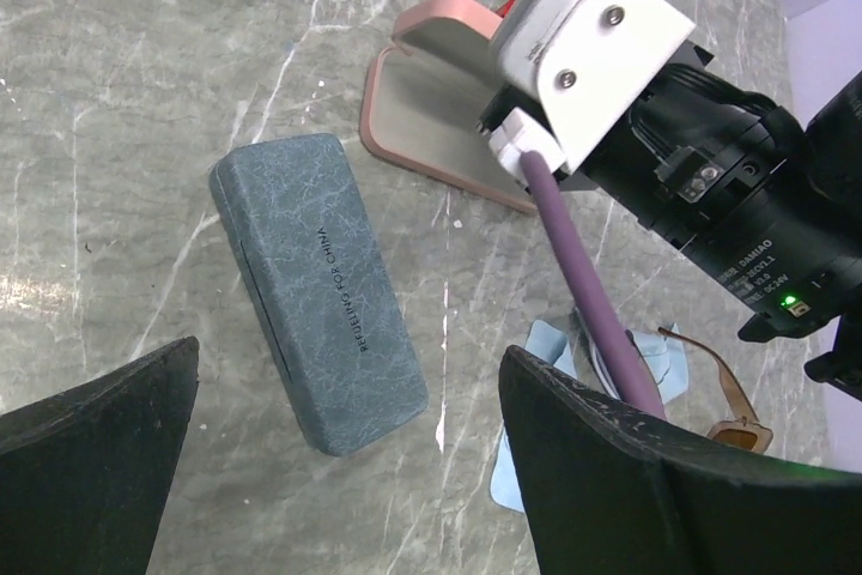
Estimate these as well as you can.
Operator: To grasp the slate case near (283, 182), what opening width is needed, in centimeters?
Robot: ~7.1cm.
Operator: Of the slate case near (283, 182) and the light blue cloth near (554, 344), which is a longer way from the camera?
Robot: The light blue cloth.
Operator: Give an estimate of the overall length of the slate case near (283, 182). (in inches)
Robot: ~6.2in.
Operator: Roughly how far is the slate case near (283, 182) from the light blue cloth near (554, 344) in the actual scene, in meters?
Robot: ~0.245m.
